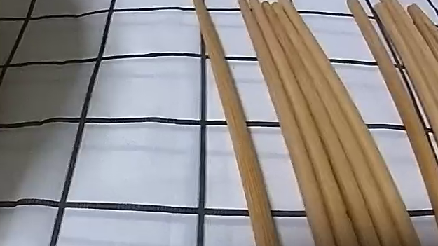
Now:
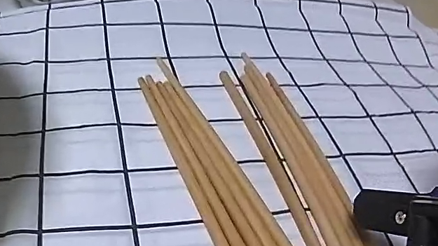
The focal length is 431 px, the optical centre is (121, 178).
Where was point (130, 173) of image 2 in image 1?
[209, 126]
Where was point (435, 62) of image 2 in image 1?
out of view
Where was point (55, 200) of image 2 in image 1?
[93, 159]
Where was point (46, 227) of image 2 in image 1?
[73, 198]
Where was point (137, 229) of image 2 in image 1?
[205, 216]
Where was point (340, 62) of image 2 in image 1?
out of view
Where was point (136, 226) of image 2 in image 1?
[204, 211]
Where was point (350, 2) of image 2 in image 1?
out of view
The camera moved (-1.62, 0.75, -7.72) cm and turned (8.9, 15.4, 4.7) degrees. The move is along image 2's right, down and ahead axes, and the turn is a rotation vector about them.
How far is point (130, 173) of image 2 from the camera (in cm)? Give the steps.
Match in image 1: (209, 126)
Lens distortion: small
With the camera's turn undone = (209, 126) rotated by (-8.9, -15.4, -4.7) degrees = (90, 192)
Shift in x = 90 - 130 = -40 px
Pixels from centre = 90 - 121 = -31 px
Depth = (focal length * move right - pixels from centre * move ahead) / shift = (431 * (-1.62) - (-31) * (-7.72)) / (-40) = (-698.22 - 239.32) / (-40) = -937.54 / (-40) = 23.4 cm
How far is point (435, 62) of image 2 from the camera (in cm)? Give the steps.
Match in image 1: out of view, so can't triangulate
Estimated depth ~ 35.0 cm
